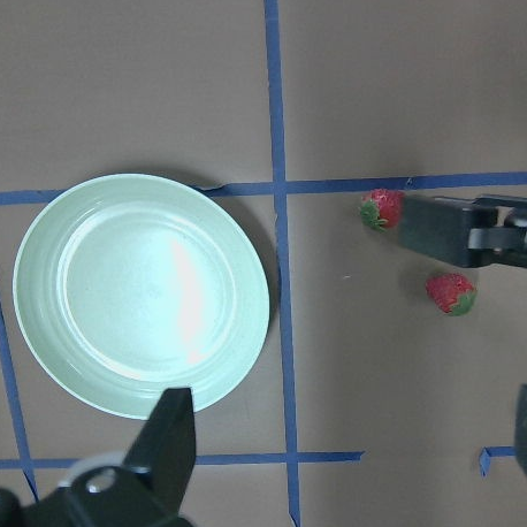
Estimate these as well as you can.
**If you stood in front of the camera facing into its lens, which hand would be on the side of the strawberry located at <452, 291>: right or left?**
Left

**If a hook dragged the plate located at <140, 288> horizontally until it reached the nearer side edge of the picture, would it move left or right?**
Left

